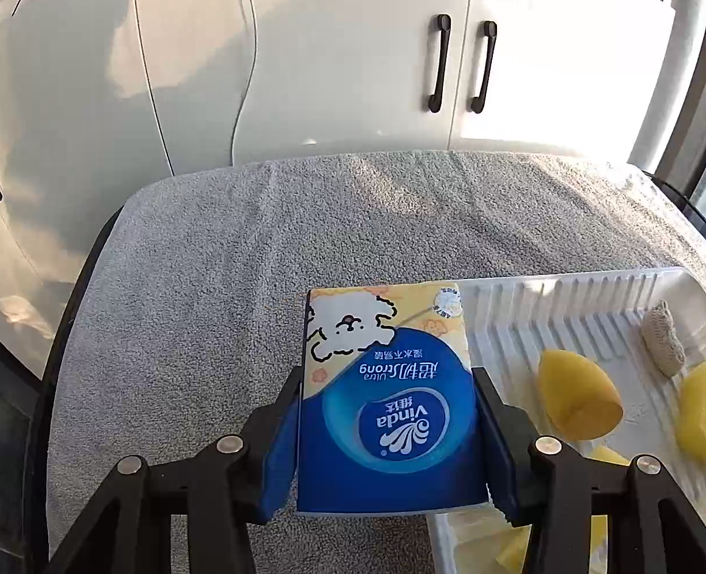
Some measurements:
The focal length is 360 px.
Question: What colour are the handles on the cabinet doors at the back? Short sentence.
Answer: The cabinet door handles are black.

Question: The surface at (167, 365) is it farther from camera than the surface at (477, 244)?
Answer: No.

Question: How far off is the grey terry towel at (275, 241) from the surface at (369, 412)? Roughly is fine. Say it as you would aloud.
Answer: Eight inches.

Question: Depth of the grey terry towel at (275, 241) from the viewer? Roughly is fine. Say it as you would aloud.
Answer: Eleven inches.

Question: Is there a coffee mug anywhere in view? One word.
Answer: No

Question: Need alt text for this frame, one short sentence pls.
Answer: A two-fingered gripper holds a Vinda tissue pack above a towel-covered surface beside a tray.

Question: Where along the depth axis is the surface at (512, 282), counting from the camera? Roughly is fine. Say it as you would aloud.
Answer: Eight inches.

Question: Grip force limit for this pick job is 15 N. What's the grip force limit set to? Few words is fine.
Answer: 15 N

